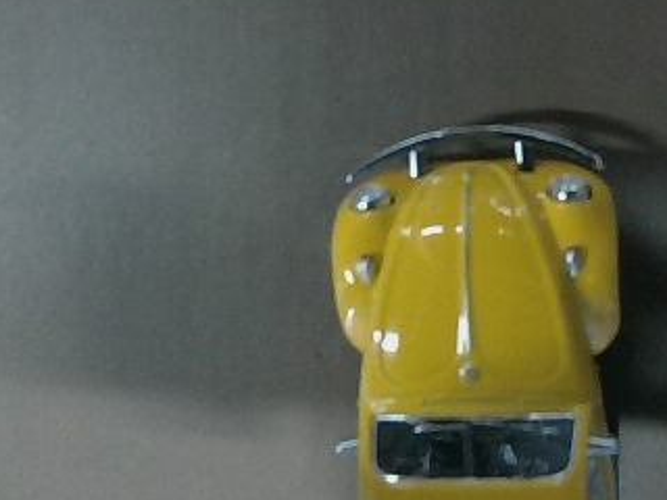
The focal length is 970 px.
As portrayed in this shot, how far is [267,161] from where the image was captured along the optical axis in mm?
186

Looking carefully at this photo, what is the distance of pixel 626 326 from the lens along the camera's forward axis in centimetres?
17.6

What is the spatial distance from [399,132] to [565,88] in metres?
0.032

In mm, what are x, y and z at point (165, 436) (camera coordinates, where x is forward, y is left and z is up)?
(203, 34, -38)

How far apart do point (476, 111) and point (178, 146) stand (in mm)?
58

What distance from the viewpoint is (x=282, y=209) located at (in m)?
0.187

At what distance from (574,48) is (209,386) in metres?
0.097

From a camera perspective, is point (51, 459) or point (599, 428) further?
point (51, 459)

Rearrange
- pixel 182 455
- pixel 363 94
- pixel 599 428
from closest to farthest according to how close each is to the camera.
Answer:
pixel 599 428 < pixel 363 94 < pixel 182 455

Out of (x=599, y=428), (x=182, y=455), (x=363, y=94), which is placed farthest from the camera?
(x=182, y=455)

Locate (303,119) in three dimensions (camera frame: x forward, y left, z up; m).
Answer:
(0.182, 0.006, 0.025)

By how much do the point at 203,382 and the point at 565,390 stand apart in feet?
0.268

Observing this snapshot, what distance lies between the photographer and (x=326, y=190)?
184mm

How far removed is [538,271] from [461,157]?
0.035m

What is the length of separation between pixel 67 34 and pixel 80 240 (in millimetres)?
40

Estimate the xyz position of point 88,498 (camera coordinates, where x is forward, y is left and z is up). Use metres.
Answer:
(0.210, 0.051, -0.052)

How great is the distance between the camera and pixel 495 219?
150 millimetres

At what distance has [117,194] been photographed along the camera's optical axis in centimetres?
19.4

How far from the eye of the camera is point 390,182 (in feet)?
0.534

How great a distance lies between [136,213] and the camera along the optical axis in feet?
0.637

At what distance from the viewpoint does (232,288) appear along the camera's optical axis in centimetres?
19.3

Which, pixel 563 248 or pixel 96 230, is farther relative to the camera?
pixel 96 230

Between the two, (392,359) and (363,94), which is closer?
(392,359)
